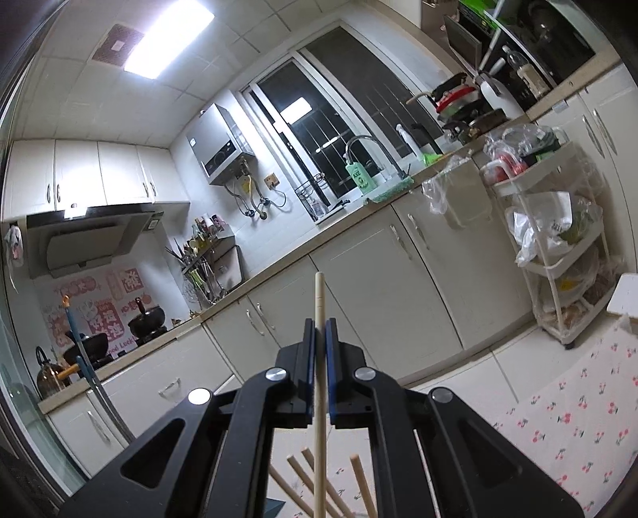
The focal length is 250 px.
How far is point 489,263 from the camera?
2.457 ft

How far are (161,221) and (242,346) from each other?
1306mm

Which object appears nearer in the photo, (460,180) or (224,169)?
(460,180)

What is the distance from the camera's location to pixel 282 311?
1068 millimetres

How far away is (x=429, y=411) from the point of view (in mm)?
64

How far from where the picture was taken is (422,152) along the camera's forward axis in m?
1.259

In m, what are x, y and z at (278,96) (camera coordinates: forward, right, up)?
(1.557, -0.331, 1.338)

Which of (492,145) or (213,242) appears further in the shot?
(213,242)

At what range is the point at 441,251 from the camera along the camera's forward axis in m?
0.806

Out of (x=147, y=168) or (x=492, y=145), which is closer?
(x=492, y=145)

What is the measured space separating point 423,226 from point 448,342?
49.1cm

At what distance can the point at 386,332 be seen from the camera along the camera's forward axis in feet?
3.117

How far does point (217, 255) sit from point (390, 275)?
4.139ft

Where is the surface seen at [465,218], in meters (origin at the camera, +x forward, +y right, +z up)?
(0.670, 0.457, 0.153)

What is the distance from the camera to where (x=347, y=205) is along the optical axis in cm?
146.7

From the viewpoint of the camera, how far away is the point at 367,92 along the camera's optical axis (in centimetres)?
134.0

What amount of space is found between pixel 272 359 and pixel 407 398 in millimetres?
1178

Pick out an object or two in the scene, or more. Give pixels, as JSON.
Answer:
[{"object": "white tiered cart", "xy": [553, 268]}]
